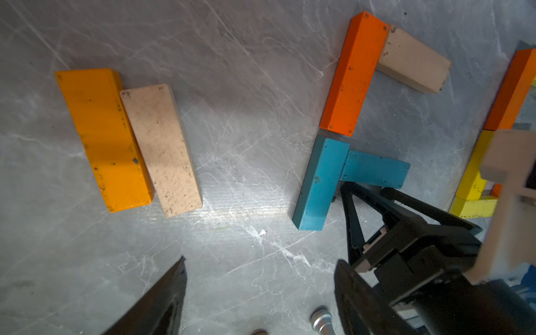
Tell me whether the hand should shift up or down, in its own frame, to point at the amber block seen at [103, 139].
Up

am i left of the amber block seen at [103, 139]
No

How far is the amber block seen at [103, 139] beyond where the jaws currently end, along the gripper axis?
About 5.3 centimetres

